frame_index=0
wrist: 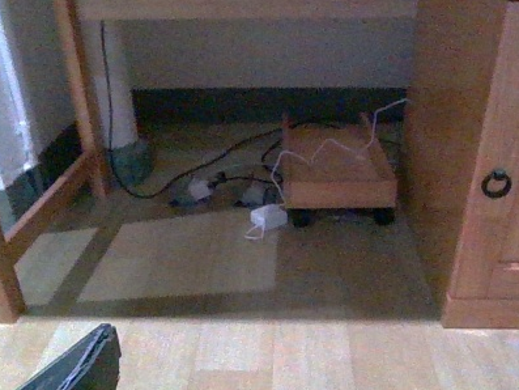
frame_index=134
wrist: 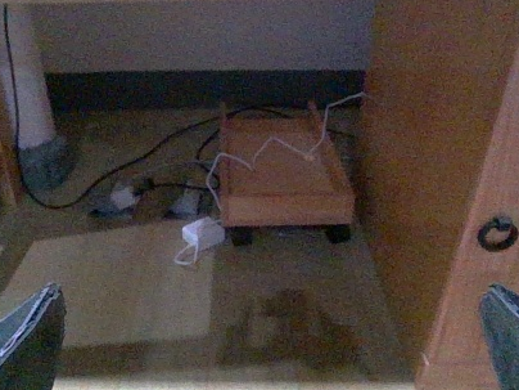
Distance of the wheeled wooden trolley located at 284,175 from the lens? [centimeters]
I'd say 108.5 centimeters.
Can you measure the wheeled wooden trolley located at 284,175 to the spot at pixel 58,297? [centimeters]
99.5 centimeters or so.
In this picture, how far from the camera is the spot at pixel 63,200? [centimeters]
I'd say 108.6 centimeters.
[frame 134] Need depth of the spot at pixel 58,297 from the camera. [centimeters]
9.6 centimeters or so.
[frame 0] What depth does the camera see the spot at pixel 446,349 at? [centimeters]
Roughly 82.5 centimeters from the viewpoint.
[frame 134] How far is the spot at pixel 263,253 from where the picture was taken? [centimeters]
The spot at pixel 263,253 sits about 96.3 centimeters away.
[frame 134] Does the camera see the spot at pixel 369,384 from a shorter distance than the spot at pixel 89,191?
yes
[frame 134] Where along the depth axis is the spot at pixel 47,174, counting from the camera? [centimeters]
About 115.0 centimeters.
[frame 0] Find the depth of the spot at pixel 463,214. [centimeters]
It's about 79.7 centimeters away.
